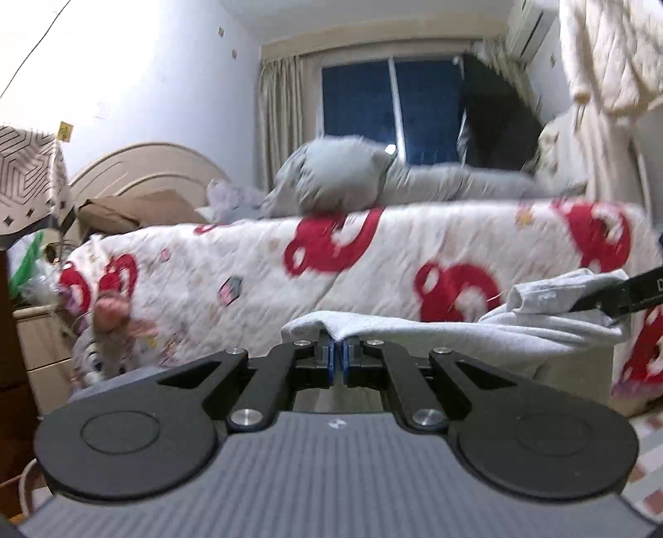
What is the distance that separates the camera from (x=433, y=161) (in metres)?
2.426

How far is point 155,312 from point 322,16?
2748mm

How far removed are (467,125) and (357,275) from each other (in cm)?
208.0

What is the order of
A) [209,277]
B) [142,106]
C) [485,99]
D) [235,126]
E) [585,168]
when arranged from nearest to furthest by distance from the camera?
1. [209,277]
2. [585,168]
3. [142,106]
4. [485,99]
5. [235,126]

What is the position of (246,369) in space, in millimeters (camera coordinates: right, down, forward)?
(-27, 34, 88)

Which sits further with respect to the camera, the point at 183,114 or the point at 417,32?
the point at 417,32

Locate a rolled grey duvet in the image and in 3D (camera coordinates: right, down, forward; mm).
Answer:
(340, 178), at (14, -177, 694)

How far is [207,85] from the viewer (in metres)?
1.864

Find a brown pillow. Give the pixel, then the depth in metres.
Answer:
[137, 209], 0.956 metres

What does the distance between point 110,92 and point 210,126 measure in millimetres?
894

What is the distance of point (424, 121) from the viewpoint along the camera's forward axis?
242.2cm

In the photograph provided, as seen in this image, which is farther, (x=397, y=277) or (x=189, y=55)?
(x=189, y=55)

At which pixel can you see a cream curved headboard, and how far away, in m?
[141, 166], 1.266 m

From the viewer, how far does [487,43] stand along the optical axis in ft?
6.891

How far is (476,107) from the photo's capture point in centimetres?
202.4

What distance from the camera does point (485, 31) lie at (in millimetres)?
2043

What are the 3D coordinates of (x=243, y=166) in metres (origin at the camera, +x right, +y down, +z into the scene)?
(-0.733, -0.724, 2.358)

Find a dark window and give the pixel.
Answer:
[385, 108]

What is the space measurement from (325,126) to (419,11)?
1.449 metres

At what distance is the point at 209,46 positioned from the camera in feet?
5.875

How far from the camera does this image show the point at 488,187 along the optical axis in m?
0.847
